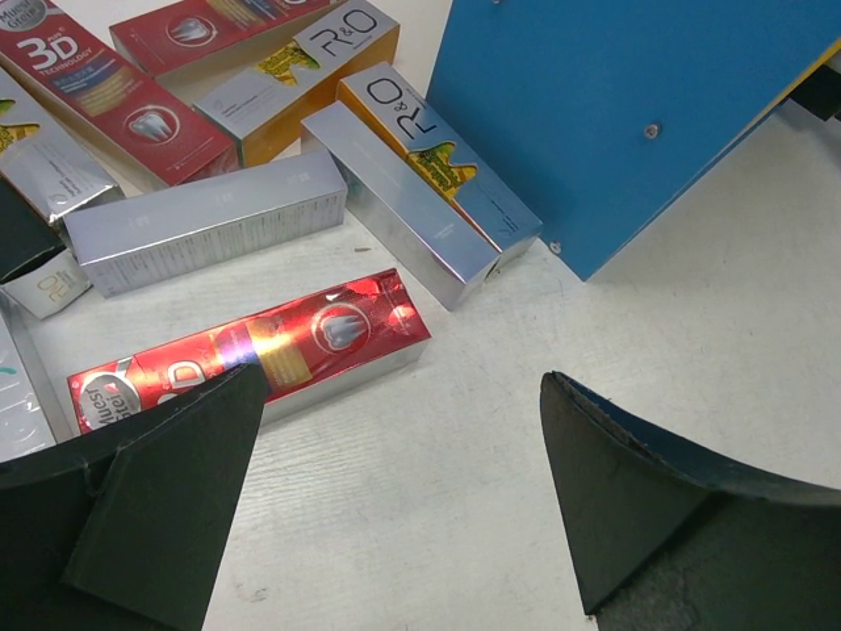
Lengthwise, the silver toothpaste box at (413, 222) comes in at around 0.17 m.
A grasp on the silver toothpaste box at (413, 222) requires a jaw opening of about 0.05 m.
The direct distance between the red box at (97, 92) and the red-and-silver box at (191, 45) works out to 0.08 m.
